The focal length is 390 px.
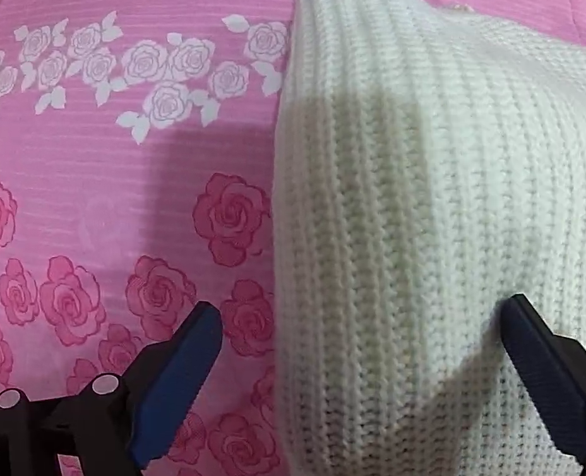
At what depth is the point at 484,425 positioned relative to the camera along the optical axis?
0.322 feet

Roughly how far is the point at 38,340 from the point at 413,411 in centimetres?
18.8

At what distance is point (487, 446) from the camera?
0.320 feet

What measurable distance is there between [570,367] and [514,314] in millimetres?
27

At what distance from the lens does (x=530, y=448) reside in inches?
3.74

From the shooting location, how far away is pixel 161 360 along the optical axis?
88 millimetres

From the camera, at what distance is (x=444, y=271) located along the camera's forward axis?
0.10 meters

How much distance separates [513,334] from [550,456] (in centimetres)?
5.2

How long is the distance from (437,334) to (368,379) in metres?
0.02

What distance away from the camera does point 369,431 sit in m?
0.10

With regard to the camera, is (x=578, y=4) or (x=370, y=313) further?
(x=578, y=4)

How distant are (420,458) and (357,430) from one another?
2.2 centimetres

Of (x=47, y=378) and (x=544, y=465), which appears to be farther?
(x=47, y=378)

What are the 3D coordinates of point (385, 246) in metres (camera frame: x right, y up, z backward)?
(0.024, -0.002, -0.101)

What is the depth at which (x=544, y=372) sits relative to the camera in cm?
7.7

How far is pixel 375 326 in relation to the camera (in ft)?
0.33

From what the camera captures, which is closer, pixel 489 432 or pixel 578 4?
pixel 489 432

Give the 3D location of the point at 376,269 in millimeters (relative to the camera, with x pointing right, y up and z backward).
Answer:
(22, -9, -102)

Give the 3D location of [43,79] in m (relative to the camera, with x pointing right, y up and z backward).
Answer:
(-0.156, 0.088, -0.186)

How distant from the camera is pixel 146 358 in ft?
0.29

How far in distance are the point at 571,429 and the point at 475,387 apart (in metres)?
0.04
